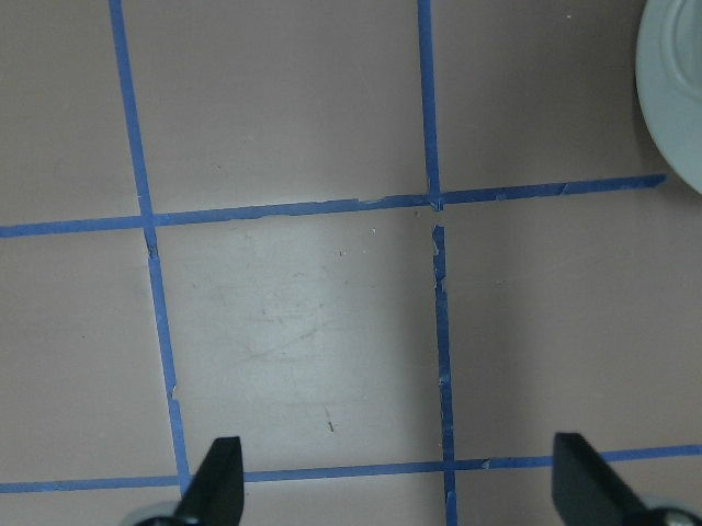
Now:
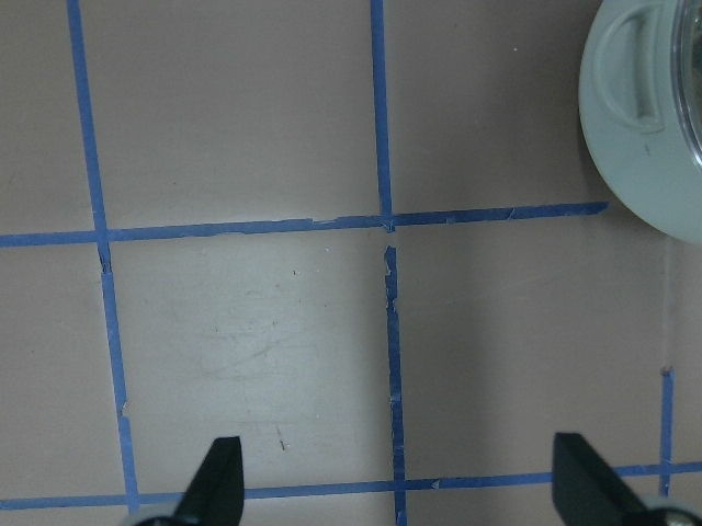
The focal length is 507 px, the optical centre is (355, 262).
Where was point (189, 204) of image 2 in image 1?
[234, 187]
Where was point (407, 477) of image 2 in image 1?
[456, 457]
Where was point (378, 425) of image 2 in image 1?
[427, 406]
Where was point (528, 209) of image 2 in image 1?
[581, 184]
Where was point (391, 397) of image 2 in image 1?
[439, 378]
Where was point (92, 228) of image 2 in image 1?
[138, 213]
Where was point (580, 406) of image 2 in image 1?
[634, 385]
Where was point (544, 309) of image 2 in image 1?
[597, 287]
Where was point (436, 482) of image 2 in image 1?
[486, 462]
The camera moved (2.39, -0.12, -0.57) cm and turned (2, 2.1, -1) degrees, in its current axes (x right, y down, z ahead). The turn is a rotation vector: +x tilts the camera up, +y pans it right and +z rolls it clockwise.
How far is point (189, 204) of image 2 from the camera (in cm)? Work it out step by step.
Match in image 1: (234, 187)
Lens distortion: small
Corrected for the turn = (234, 187) rotated by (-2, -2.1, 1) degrees = (216, 202)
Shift in x = 216 - 189 = 27 px
Pixels from centre = 216 - 355 = -139 px
Depth = (focal length * move right - pixels from centre * move ahead) / shift = (507 * 2.39 - (-139) * (-0.57)) / 27 = (1211.73 - 79.23) / 27 = 1132.5 / 27 = 41.9 cm
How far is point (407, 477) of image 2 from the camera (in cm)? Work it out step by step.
Match in image 1: (456, 457)
Lens distortion: small
Corrected for the turn = (456, 457) rotated by (-2, -2.1, 1) degrees = (435, 478)
Shift in x = 435 - 407 = 28 px
Pixels from centre = 435 - 355 = 80 px
Depth = (focal length * move right - pixels from centre * move ahead) / shift = (507 * 2.39 - 80 * (-0.57)) / 28 = (1211.73 - (-45.6)) / 28 = 1257.33 / 28 = 44.9 cm
